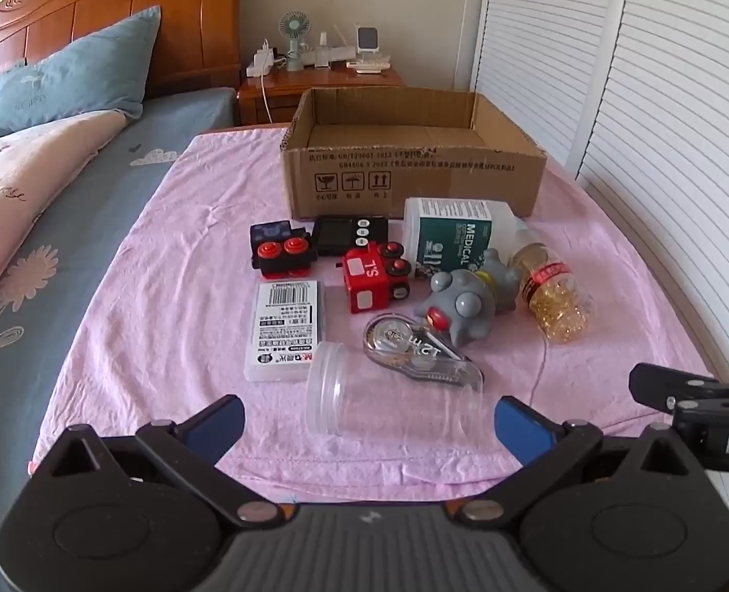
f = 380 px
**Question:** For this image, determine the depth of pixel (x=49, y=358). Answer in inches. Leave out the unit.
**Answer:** 13.1

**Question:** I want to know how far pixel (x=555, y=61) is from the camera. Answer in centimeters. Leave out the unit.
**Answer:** 73.9

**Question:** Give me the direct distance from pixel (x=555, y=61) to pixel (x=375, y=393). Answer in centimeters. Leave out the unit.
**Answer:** 94.6

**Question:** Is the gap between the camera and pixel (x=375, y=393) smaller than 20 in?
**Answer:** yes

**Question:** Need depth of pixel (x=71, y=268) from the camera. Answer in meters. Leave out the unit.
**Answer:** 0.439

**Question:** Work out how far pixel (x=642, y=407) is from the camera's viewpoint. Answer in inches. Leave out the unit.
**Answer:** 8.7

